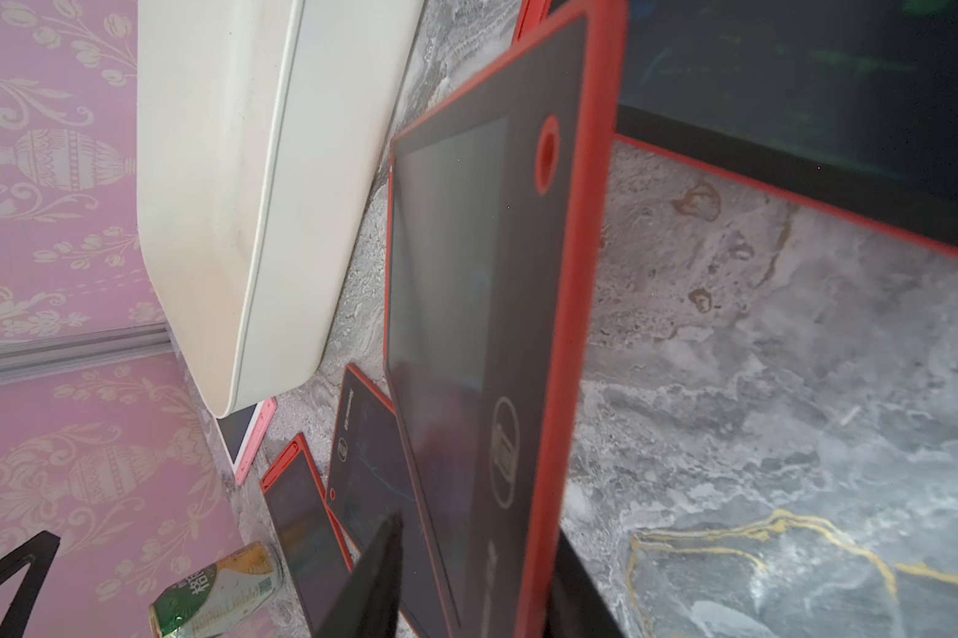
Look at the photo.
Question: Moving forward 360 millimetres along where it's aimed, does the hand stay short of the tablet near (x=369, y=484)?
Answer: No

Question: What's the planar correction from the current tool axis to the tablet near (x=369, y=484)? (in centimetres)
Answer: left: 7.5, down: 17.6

